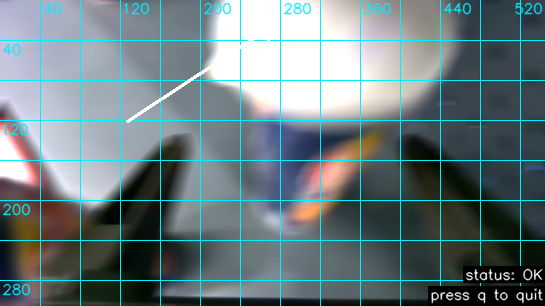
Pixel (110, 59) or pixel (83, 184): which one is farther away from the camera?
pixel (110, 59)
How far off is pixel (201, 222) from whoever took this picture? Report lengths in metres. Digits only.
0.25
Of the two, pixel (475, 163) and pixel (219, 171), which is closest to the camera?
pixel (475, 163)
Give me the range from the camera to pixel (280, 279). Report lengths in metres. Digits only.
0.23
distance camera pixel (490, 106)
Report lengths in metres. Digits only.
0.18
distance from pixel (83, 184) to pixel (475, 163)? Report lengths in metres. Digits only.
0.33
